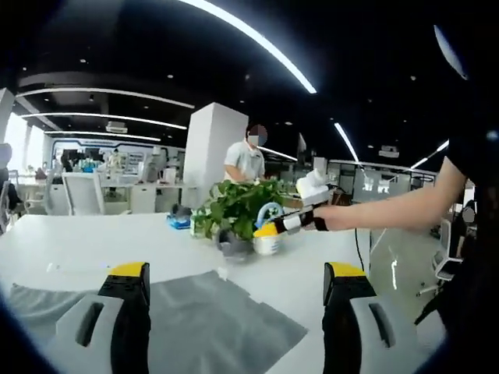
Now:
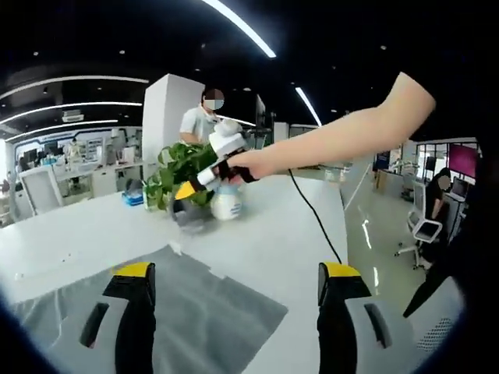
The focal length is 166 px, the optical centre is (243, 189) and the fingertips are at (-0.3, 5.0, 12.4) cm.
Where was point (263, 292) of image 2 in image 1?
[291, 316]
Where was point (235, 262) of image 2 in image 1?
[270, 291]
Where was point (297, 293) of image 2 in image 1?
[317, 319]
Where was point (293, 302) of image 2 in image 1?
[313, 326]
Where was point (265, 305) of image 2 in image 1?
[290, 326]
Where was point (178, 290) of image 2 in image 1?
[221, 307]
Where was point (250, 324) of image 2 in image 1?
[277, 339]
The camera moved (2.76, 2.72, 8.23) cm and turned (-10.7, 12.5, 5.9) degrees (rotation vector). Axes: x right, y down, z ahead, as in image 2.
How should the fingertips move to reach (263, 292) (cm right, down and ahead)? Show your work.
Same point in image 1: (291, 316)
Lens distortion: too large to triangulate
Depth by eye ≈ 26.7 cm
Right of the camera ≈ 4.0 cm
Down from the camera ≈ 19.4 cm
Offset = (right, down, depth) - fingertips = (4.0, 19.4, 26.7) - (-0.3, 5.0, 12.4) = (4.3, 14.4, 14.3) cm
If I closed now, would that point be between the fingertips? no
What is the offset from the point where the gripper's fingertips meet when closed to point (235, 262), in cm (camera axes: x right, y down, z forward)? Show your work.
Same point in image 1: (270, 291)
Lens distortion: too large to triangulate
Depth by eye ≈ 35.7 cm
Right of the camera ≈ -1.8 cm
Down from the camera ≈ 17.0 cm
Offset = (right, down, depth) - fingertips = (-1.8, 17.0, 35.7) - (-0.3, 5.0, 12.4) = (-1.5, 12.0, 23.3) cm
If I closed now, would that point be between the fingertips? no
